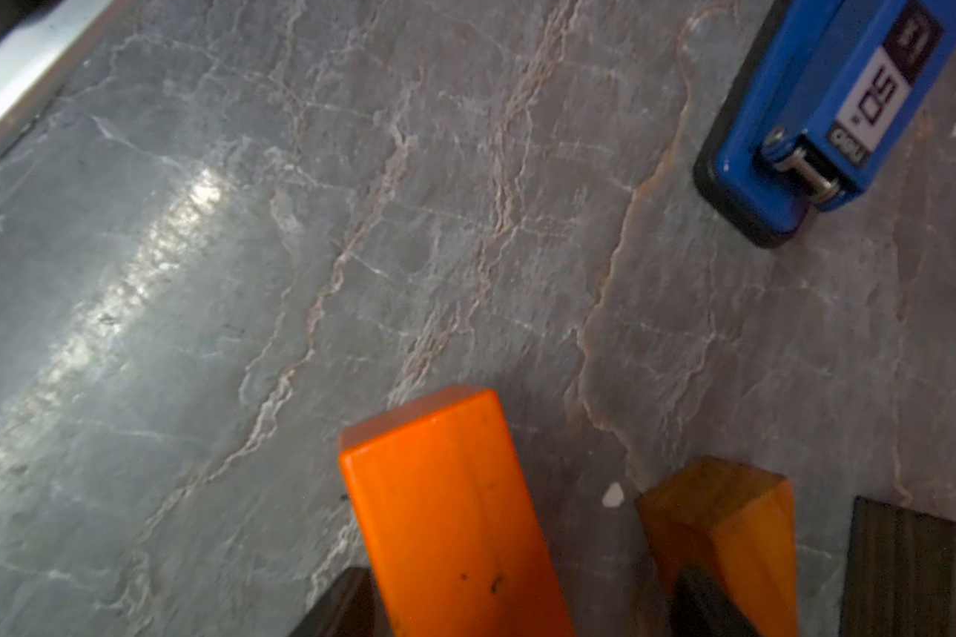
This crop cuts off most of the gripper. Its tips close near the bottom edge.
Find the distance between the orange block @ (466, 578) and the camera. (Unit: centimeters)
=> Estimated at 9.2 cm.
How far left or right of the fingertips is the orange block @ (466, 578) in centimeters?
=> It comes to 1.0 cm left.
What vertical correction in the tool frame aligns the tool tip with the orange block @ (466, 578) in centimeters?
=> Go 0.6 cm up.
